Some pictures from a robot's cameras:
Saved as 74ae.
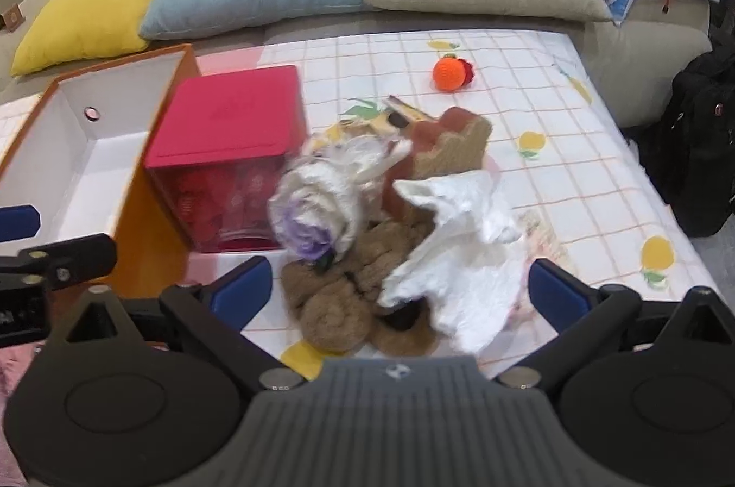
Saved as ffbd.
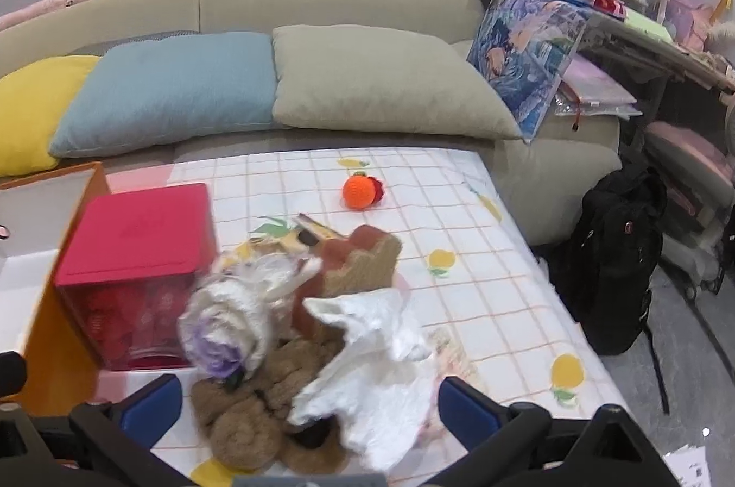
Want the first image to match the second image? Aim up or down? up
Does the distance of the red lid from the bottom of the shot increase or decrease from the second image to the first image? increase
